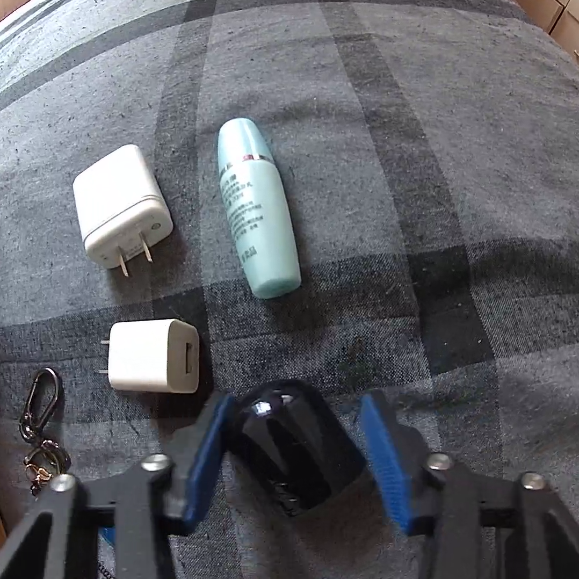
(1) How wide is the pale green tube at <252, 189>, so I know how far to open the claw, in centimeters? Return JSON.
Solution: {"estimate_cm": 2.4}
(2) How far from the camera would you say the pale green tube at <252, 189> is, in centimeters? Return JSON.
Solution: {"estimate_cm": 12.2}
